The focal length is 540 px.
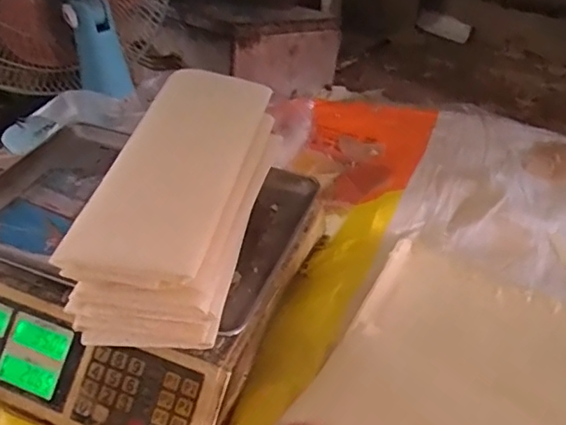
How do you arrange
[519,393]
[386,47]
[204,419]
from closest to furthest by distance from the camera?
[204,419]
[519,393]
[386,47]

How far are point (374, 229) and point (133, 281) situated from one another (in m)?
0.33

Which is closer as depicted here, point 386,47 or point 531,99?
point 531,99

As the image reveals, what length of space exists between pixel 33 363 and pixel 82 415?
0.07 metres

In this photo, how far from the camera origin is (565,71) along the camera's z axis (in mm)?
1125

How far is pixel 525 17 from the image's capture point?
121.1cm

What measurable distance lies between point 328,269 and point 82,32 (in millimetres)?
450

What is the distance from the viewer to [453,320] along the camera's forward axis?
0.57m

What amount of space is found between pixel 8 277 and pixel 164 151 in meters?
0.20

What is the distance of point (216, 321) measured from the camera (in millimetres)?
430

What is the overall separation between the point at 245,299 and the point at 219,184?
10.7cm

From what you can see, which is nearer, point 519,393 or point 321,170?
point 519,393

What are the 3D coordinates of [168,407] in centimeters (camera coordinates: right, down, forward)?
(-9.7, 16.4, 45.4)

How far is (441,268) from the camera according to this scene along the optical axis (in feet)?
2.02

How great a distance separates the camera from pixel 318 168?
0.77 meters

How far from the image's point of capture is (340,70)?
1148mm

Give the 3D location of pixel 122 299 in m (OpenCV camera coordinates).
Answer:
(-0.126, 0.069, 0.424)

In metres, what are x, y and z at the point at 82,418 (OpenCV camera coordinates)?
(-0.173, 0.178, 0.466)

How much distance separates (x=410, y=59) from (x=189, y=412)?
95.4cm

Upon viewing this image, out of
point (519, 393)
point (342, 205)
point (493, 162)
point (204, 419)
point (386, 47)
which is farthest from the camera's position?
point (386, 47)

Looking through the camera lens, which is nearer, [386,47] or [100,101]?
[100,101]

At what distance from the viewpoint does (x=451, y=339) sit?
21.43 inches

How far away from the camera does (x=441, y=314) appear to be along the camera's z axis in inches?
22.42
